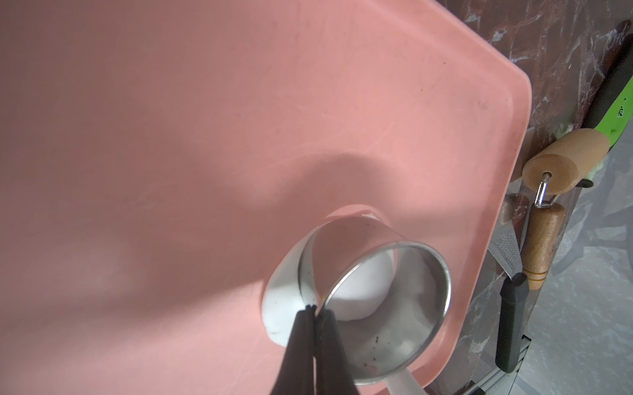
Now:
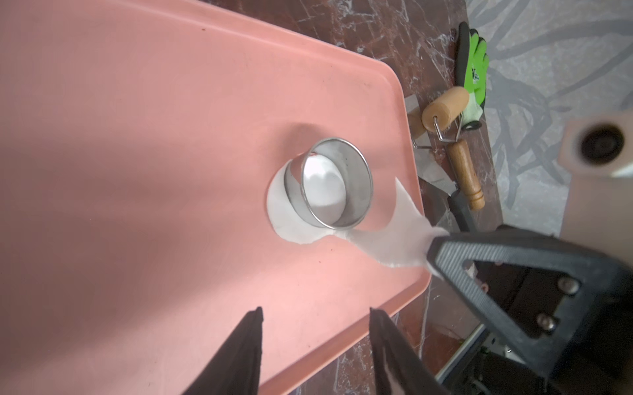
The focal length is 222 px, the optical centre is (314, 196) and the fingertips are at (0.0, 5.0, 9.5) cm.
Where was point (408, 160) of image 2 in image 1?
[483, 228]
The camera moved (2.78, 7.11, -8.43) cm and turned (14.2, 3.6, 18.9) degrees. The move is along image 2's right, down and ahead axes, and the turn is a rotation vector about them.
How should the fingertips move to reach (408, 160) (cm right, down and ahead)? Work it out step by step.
Same point in image 1: (483, 228)
Lens distortion: small
With the camera's turn undone = (483, 228) rotated by (-14.2, -3.6, -18.9) degrees = (478, 228)
Shift in x = 478 − 408 = 70 px
Pixels from centre = 478 − 314 = 164 px
Depth = (focal length × move right − pixels from centre × move ahead) / shift = (222 × 2.78 − 164 × (-8.43)) / 70 = (617.16 − (-1382.52)) / 70 = 1999.68 / 70 = 28.6 cm
Right of the camera ≈ 12.1 cm
Down from the camera ≈ -4.4 cm
From the fingertips = (right, down, depth) − fingertips = (12.1, -4.4, 28.6) − (0.0, 5.0, 9.5) = (12.1, -9.4, 19.1) cm
If I closed now, would that point be between the fingertips? no
